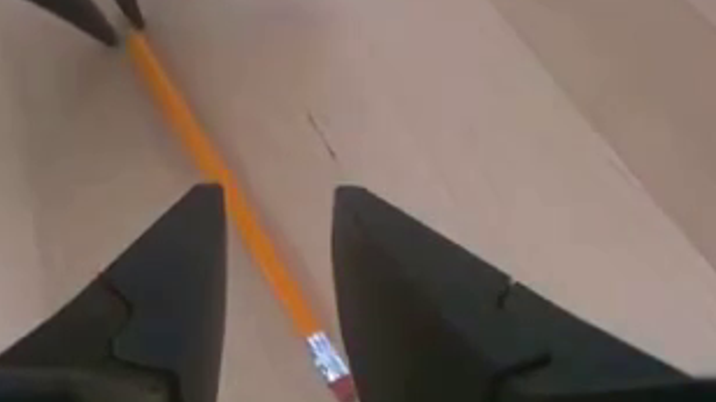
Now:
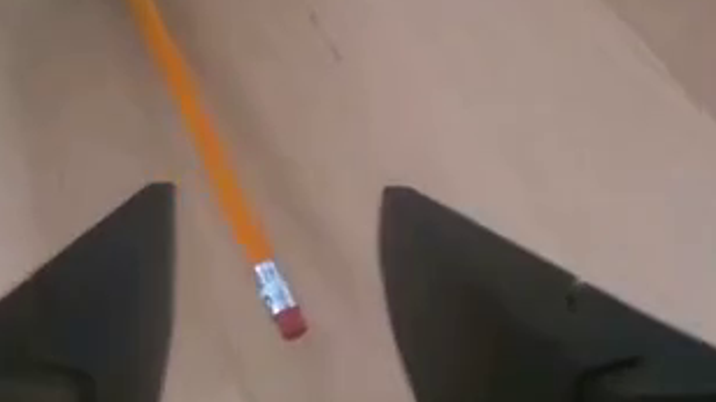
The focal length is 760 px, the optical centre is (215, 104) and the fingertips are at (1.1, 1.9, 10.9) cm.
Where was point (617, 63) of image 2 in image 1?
[594, 173]
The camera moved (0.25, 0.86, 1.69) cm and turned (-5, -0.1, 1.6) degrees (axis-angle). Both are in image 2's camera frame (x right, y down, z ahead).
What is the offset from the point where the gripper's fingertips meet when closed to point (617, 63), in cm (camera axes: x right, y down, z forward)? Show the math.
Same point in image 1: (594, 173)
Lens distortion: small
Without the rotation = (594, 173) rotated by (5, 0.1, -1.6) degrees = (595, 96)
Shift in y = 96 - 63 = 33 px
Pixels from centre = 96 - 104 = -8 px
Depth = (focal length * move down - pixels from centre * move ahead) / shift = (760 * 0.86 - (-8) * 1.69) / 33 = (653.6 - (-13.52)) / 33 = 667.12 / 33 = 20.2 cm
Right of the camera = (x - centre x) * depth / focal length = (617 - 215) * 20.2 / 760 = 10.7 cm
Down from the camera = (y - centre y) * depth / focal length = (63 - 104) * 20.2 / 760 = -1.1 cm
From the fingertips = (right, down, depth) - fingertips = (10.7, -1.1, 20.2) - (1.1, 1.9, 10.9) = (9.6, -3.0, 9.3) cm
Between the fingers? no
